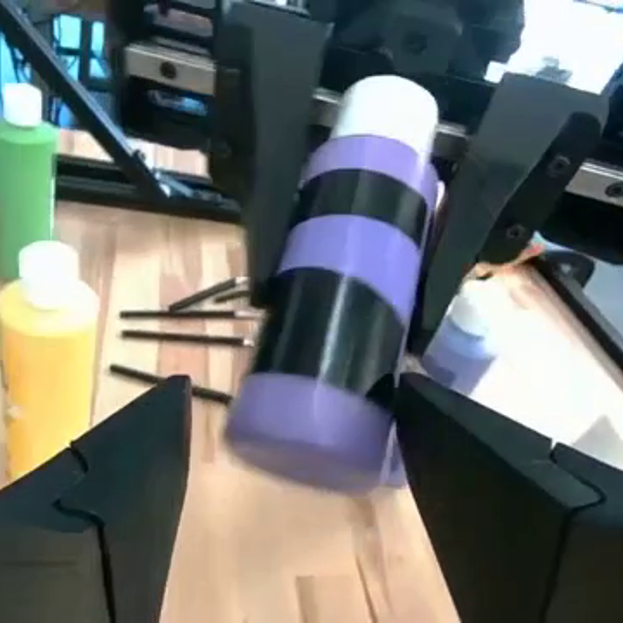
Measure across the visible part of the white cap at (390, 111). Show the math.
True size ≈ 2.5 cm
Edge pixels: (342, 102), (439, 120)
Size in the image = sqrt((439 - 342)^2 + (120 - 102)^2) = 99 px
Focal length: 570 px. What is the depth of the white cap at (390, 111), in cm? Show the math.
Depth = focal length * true size / size in the image = 570 * 2.5 / 99 = 14.4 cm
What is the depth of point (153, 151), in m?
0.77
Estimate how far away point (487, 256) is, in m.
0.18
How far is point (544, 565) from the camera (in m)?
0.06
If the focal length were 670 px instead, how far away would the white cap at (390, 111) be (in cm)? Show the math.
Depth = focal length * true size / size in the image = 670 * 2.5 / 99 = 16.9 cm
